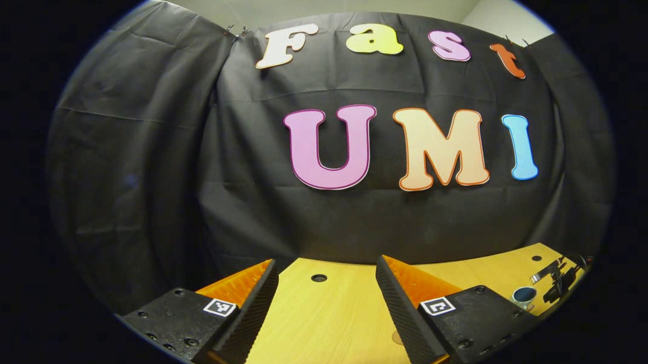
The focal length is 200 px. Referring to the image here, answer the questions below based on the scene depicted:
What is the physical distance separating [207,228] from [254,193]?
0.30 meters

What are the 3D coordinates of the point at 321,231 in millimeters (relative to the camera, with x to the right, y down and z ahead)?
(-10, 201, 664)

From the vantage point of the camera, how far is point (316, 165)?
2.078 feet

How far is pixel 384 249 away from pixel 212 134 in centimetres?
85.5

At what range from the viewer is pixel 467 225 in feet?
1.77

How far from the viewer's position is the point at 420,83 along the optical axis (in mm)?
561

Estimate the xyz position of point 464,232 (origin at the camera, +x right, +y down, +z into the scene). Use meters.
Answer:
(0.509, 0.213, 0.544)

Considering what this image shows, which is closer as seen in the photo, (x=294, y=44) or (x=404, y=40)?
(x=404, y=40)

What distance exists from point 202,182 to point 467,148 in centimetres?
102.3

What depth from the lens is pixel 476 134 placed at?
0.51 metres

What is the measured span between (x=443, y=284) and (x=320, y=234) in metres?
0.60

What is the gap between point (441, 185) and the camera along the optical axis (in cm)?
55.8

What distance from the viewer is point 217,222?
0.70 metres

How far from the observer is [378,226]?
0.62 m

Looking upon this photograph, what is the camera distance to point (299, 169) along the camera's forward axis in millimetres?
645

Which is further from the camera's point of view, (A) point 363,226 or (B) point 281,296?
(A) point 363,226
